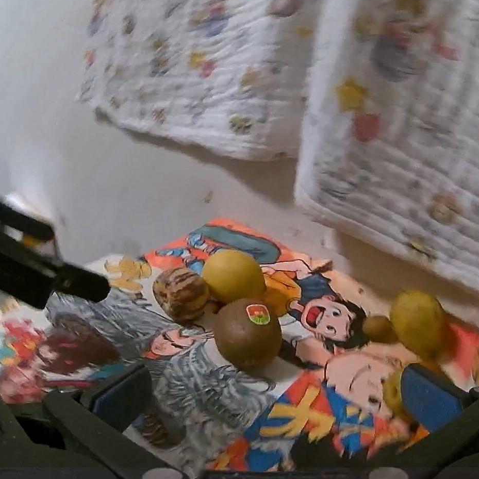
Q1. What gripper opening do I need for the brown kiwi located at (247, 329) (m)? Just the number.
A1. 0.055

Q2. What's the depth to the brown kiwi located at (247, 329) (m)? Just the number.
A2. 0.305

